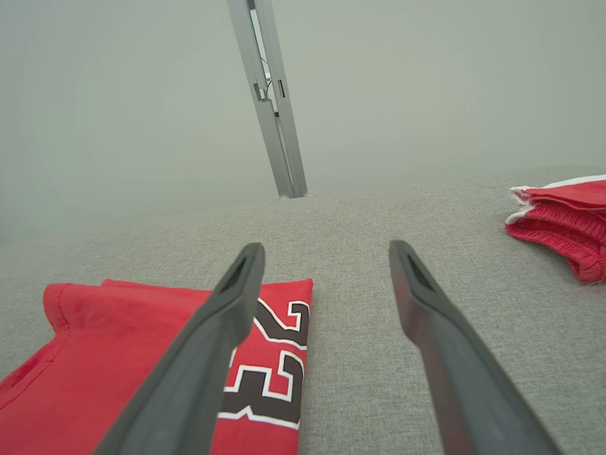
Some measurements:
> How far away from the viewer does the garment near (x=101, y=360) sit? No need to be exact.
The camera is separated from the garment near (x=101, y=360) by 220 mm.
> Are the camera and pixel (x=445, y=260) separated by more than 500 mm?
No.
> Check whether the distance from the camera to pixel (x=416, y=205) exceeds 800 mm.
No.
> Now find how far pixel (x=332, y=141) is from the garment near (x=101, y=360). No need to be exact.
The Euclidean distance from the garment near (x=101, y=360) to pixel (x=332, y=141) measures 598 mm.
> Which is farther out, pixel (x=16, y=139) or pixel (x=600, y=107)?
From the camera's viewpoint, the farther of pixel (x=16, y=139) and pixel (x=600, y=107) is pixel (x=16, y=139).
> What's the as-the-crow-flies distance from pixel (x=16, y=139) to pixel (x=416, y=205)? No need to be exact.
Between pixel (x=16, y=139) and pixel (x=416, y=205), the distance is 984 mm.
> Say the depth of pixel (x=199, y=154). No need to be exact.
Relative to the camera, pixel (x=199, y=154) sits at a depth of 754 mm.
